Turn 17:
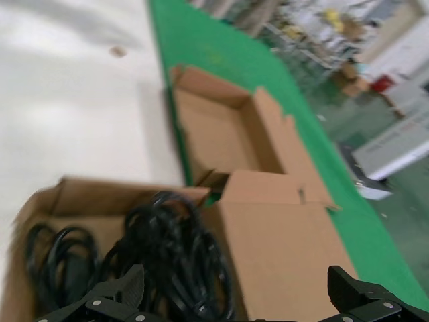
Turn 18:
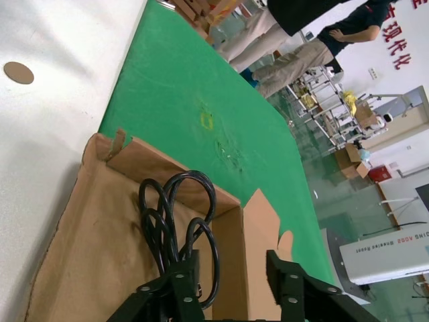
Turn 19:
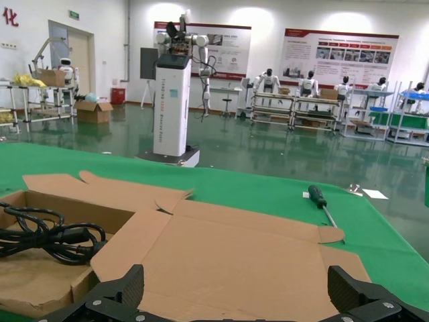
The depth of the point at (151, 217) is 402mm.
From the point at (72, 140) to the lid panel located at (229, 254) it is 4059mm.
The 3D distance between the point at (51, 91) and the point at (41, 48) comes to 1020mm.
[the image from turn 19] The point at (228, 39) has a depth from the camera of 6382mm.
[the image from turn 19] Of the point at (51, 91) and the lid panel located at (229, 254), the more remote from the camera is the point at (51, 91).
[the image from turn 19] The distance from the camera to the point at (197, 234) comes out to 382mm.
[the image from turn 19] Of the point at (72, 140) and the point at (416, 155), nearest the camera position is the point at (72, 140).
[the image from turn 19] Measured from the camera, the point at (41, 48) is 5040mm away.
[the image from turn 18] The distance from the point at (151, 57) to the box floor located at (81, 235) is 331mm.
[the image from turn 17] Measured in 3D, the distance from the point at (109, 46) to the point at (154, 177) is 294mm.
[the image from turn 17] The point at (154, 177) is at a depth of 383mm.
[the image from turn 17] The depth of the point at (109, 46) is 499mm.
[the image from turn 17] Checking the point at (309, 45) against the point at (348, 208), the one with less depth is the point at (348, 208).
